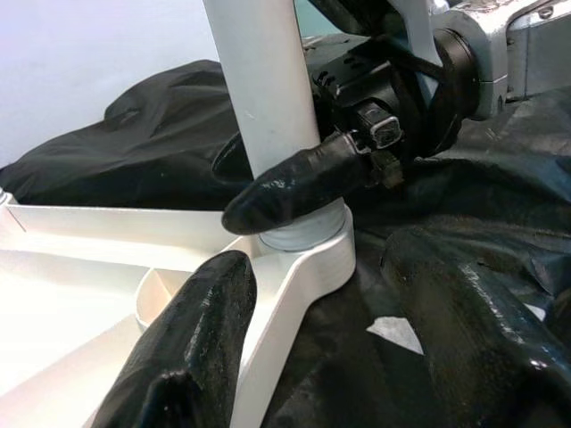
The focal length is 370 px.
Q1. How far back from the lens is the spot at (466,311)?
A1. That's 6.5 cm.

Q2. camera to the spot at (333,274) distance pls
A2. 18.7 cm.

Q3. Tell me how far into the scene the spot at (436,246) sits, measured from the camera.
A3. 8.2 cm or so.

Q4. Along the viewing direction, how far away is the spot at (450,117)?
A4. Somewhere near 15.5 cm.

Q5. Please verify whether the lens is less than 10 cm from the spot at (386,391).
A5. no

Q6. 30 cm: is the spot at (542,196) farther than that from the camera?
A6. no

